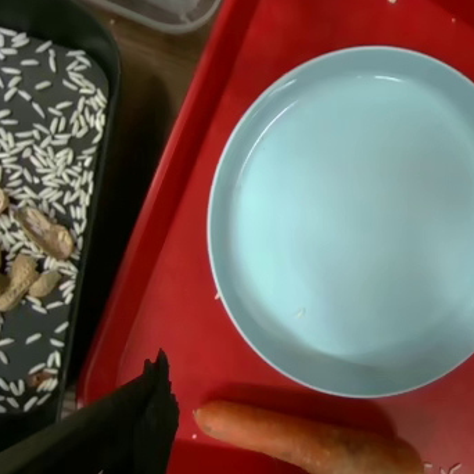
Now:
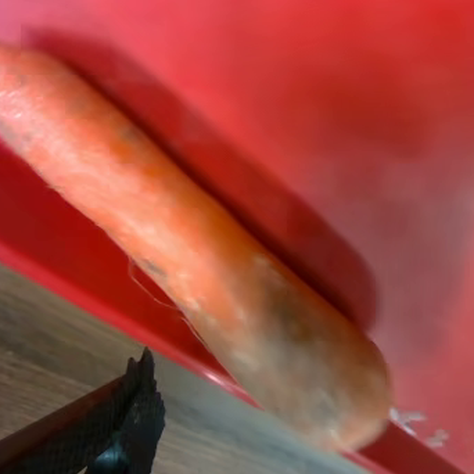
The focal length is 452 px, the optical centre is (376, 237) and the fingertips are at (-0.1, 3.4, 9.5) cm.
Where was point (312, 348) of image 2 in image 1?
[364, 452]
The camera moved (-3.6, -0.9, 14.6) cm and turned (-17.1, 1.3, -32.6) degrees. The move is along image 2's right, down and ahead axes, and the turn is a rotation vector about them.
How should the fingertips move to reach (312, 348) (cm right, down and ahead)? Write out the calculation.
In image 1: (364, 452)
Lens distortion: small
Corrected for the turn = (364, 452) rotated by (17.1, -1.3, 32.6) degrees = (286, 271)
Parallax in y = 271 - 348 = -77 px
Pixels from centre = 271 - 237 = 34 px
Depth = (focal length * move down - pixels from centre * move ahead) / parallax = (452 * (-0.9) - 34 * 14.6) / (-77) = (-406.8 - 496.4) / (-77) = -903.2 / (-77) = 11.7 cm
Right of the camera = (x - centre x) * depth / focal length = (312 - 376) * 11.7 / 452 = -1.7 cm
Down from the camera = (y - centre y) * depth / focal length = (348 - 237) * 11.7 / 452 = 2.9 cm
From the fingertips = (right, down, depth) - fingertips = (-1.7, 2.9, 11.7) - (-0.1, 3.4, 9.5) = (-1.6, -0.5, 2.2) cm
Between the fingers? no
